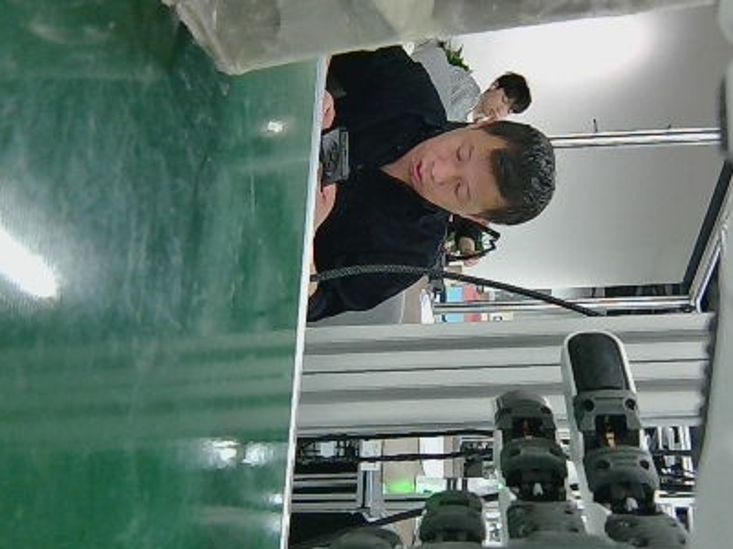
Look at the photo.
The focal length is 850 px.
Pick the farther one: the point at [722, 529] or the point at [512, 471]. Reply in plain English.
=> Comparing how far the point at [722, 529] and the point at [512, 471] are from the camera, the farther is the point at [512, 471].
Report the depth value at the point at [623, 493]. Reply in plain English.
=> The camera depth at the point at [623, 493] is 20.0 cm.
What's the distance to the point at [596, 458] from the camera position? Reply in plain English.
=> The estimated depth of the point at [596, 458] from the camera is 19.9 cm.
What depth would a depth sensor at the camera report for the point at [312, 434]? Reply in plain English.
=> The range from the camera to the point at [312, 434] is 49.0 cm.
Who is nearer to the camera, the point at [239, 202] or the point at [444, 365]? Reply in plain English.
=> Between the point at [239, 202] and the point at [444, 365], the one more in the foreground is the point at [239, 202].
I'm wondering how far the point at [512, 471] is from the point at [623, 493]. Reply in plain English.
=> The Euclidean distance from the point at [623, 493] to the point at [512, 471] measures 2.8 cm.
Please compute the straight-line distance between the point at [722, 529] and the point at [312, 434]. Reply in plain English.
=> The distance of the point at [722, 529] from the point at [312, 434] is about 43.4 cm.
